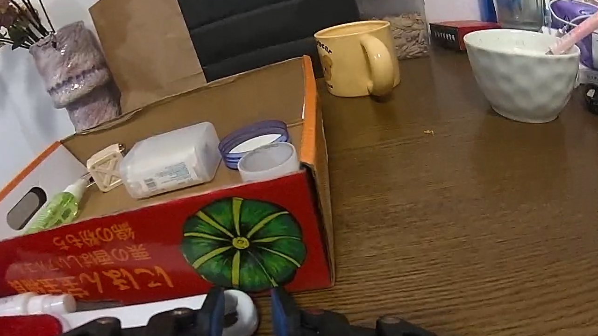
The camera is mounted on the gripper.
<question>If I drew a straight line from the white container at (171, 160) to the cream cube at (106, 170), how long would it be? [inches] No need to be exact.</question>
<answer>5 inches</answer>
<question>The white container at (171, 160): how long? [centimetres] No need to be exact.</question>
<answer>10 centimetres</answer>
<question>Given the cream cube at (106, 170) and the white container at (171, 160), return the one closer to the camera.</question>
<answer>The white container</answer>
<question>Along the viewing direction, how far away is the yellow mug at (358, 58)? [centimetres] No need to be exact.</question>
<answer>34 centimetres</answer>
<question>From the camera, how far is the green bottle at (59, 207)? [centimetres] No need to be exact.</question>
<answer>34 centimetres</answer>
